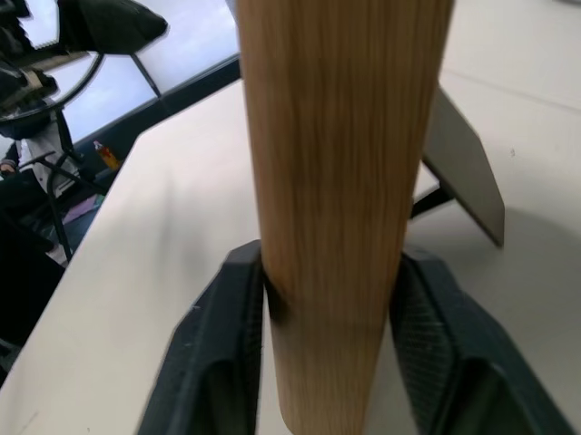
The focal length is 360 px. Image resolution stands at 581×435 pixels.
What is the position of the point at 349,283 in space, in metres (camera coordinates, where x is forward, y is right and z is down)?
(0.073, 0.013, 0.013)

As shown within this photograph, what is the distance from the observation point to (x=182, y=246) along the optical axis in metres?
0.282

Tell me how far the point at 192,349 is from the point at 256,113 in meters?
0.041

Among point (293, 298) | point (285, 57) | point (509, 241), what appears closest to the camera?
point (285, 57)

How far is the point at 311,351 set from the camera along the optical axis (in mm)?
86

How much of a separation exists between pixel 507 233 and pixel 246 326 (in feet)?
0.455

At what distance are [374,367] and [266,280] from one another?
1.57 inches

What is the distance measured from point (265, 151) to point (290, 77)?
0.013 meters

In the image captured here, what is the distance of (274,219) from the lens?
6.8 cm

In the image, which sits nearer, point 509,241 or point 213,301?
point 213,301

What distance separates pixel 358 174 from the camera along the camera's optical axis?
61 mm

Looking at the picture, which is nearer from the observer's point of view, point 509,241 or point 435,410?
point 435,410

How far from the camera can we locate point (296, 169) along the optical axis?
2.41 inches

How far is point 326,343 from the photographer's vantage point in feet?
0.275

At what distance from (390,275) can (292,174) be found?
0.099 feet

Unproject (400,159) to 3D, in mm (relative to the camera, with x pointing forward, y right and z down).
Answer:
(61, 19, -10)

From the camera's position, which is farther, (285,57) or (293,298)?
(293,298)

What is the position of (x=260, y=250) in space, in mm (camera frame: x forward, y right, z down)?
(84, -6, 8)

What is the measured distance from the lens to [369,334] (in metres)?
0.082

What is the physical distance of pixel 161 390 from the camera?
0.188 ft

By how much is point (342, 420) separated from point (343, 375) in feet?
0.091

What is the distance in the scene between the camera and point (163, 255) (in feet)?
0.932

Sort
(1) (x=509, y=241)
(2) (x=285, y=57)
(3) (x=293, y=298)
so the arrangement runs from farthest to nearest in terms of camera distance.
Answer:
(1) (x=509, y=241) > (3) (x=293, y=298) > (2) (x=285, y=57)
